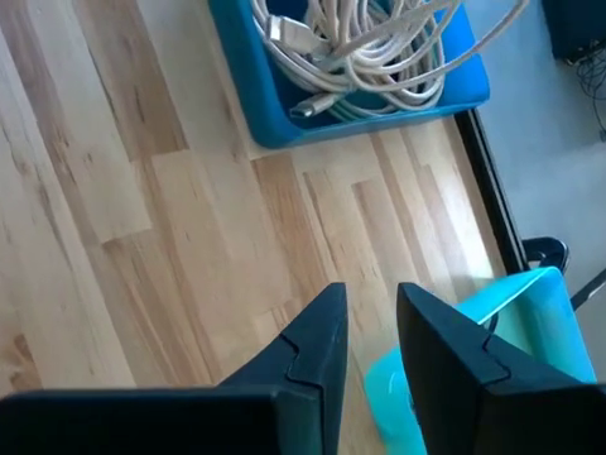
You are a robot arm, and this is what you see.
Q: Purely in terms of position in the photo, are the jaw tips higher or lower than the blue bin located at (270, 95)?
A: lower
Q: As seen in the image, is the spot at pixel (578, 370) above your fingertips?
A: no
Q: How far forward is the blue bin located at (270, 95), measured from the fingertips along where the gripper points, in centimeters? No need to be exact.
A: 21 centimeters
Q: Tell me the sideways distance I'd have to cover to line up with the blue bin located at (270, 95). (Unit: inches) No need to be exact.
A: left: 2 inches
